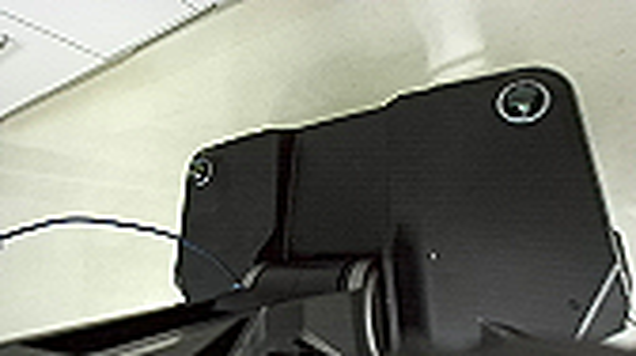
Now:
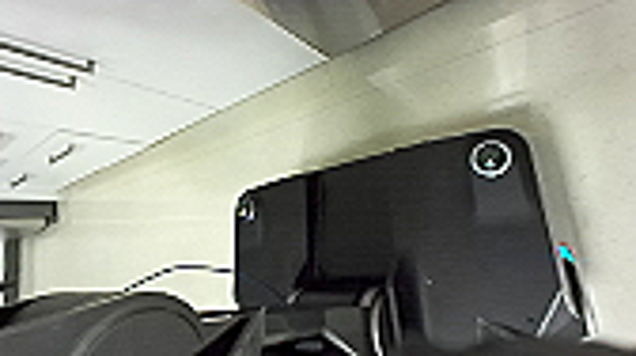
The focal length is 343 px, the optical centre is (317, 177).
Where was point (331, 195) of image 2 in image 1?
[309, 156]
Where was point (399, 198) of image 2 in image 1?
[401, 153]
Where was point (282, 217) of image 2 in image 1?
[245, 181]
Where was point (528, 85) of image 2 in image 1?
[538, 52]
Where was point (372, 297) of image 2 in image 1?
[365, 271]
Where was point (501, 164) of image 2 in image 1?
[537, 109]
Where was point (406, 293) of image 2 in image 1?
[406, 271]
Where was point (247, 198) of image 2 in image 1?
[203, 158]
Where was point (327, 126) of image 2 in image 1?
[304, 93]
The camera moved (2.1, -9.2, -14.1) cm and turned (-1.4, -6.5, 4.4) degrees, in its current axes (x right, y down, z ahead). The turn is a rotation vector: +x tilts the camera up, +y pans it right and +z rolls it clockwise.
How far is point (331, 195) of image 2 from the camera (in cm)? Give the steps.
Match in image 1: (309, 156)
Lens distortion: small
Corrected for the turn = (309, 156) rotated by (1.4, 6.5, -4.4) degrees = (346, 147)
Shift in y = 147 - 195 = -48 px
Pixels from centre = 147 - 177 = -30 px
Depth = (focal length · move down - pixels from centre · move ahead) / shift = (343 · (-9.2) - (-30) · (-14.1)) / (-48) = (-3155.6 - 423) / (-48) = -3578.6 / (-48) = 74.6 cm
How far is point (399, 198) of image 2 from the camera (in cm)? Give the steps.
Match in image 1: (401, 153)
Lens distortion: small
Corrected for the turn = (401, 153) rotated by (1.4, 6.5, -4.4) degrees = (441, 135)
Shift in y = 135 - 198 = -63 px
Pixels from centre = 135 - 177 = -42 px
Depth = (focal length · move down - pixels from centre · move ahead) / shift = (343 · (-9.2) - (-42) · (-14.1)) / (-63) = (-3155.6 - 592.2) / (-63) = -3747.8 / (-63) = 59.5 cm
